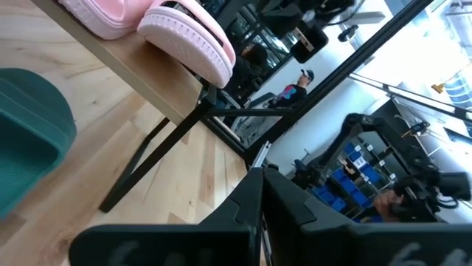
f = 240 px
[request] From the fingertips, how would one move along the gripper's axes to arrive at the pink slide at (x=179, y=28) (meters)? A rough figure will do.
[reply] left 0.06 m, up 0.07 m, forward 0.13 m
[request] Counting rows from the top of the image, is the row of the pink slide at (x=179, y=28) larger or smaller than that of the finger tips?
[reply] smaller
